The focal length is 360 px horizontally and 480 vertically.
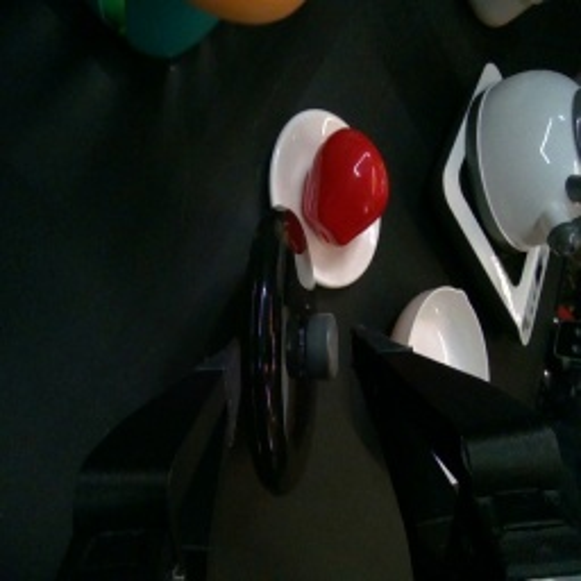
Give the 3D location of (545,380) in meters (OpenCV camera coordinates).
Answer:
(0.310, 0.080, 0.429)

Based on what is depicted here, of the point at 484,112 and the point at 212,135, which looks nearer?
the point at 212,135

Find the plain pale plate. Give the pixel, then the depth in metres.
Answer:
(439, 332), 0.312 metres

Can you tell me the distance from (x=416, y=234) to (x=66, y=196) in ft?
0.875

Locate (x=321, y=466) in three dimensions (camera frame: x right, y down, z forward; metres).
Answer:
(0.021, 0.093, 0.255)

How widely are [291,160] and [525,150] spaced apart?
193 millimetres

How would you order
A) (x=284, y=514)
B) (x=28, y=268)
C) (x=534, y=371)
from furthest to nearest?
(x=534, y=371), (x=284, y=514), (x=28, y=268)

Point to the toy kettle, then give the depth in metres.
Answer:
(534, 150), 0.281 metres

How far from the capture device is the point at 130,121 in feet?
0.656

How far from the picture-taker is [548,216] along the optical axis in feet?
0.939

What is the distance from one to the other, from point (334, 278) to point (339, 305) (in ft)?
0.070

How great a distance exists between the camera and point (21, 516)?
6.56 inches

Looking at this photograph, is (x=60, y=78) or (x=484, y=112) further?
(x=484, y=112)

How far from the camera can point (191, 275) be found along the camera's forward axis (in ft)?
0.699

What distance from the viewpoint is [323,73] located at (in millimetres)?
274

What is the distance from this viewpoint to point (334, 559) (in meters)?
0.257

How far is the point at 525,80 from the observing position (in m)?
0.288

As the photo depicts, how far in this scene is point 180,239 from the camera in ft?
0.691

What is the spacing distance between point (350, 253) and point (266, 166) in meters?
0.078
